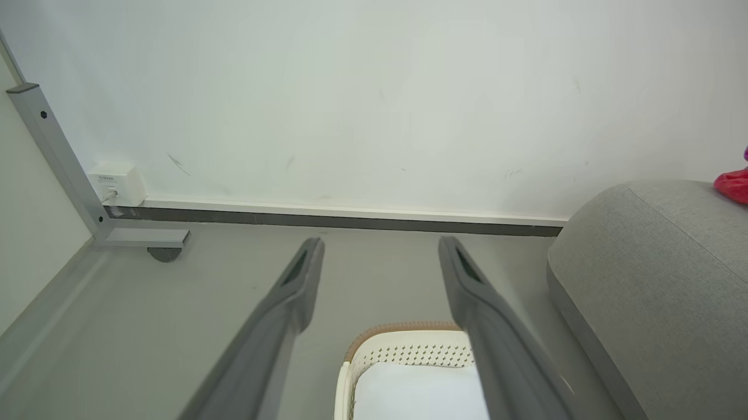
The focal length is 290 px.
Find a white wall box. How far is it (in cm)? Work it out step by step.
Position in the image: (116, 185)
Opposite edges: (115, 205), (117, 161)
Size in the image = √((117 − 115)² + (205 − 161)²) = 44 px
Actual size ≈ 10.8 cm
Distance = focal length × actual size / size in the image = 290 × 10.8 / 44 = 71.2 cm
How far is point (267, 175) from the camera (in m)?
0.723
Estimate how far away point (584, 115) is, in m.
0.670
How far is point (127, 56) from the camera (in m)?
0.541
